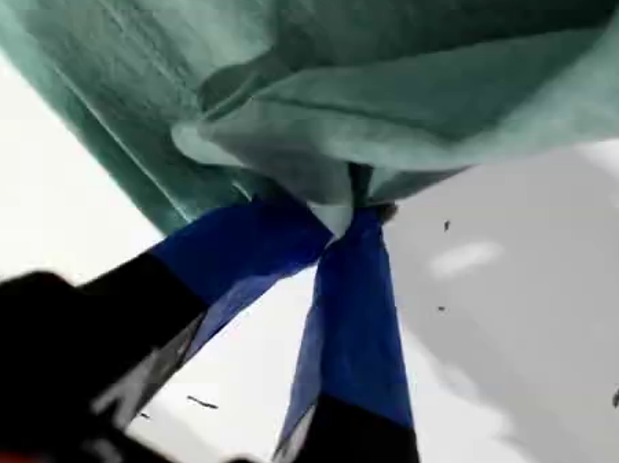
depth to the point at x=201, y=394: 0.209 m.
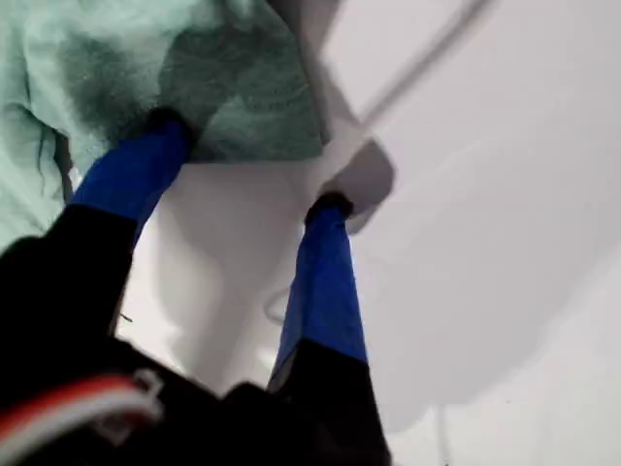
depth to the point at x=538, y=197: 0.153 m.
